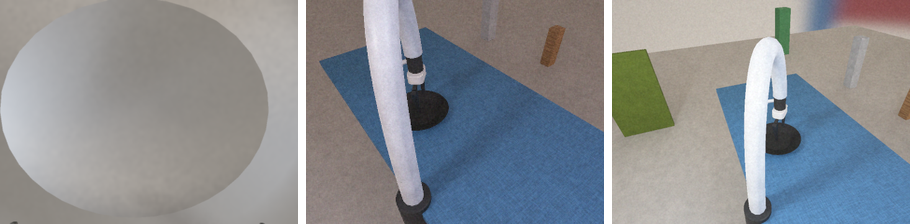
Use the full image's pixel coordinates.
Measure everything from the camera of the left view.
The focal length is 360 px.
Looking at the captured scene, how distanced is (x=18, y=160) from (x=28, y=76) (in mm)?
48

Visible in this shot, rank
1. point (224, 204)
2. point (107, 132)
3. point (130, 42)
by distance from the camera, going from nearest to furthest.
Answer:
1. point (130, 42)
2. point (107, 132)
3. point (224, 204)

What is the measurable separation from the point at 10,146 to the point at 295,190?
142 millimetres

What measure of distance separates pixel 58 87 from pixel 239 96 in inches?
3.12

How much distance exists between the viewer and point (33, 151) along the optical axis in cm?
17.4

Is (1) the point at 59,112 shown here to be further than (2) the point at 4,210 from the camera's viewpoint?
No

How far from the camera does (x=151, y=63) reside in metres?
0.15

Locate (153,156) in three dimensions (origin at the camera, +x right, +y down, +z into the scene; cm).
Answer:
(0.2, 2.2, 17.9)

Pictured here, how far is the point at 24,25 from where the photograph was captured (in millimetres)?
137

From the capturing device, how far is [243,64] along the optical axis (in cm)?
15.2

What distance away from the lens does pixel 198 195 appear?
0.20 m

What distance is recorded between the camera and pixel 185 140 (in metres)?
0.17

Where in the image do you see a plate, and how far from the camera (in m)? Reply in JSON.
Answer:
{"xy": [151, 111], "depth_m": 0.164}

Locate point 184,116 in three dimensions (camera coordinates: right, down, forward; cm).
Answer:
(1.6, 0.2, 16.6)

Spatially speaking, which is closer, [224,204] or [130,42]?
[130,42]

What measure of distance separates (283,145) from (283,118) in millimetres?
15

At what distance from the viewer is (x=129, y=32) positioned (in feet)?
0.47

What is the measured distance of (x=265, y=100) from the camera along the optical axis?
0.16 m
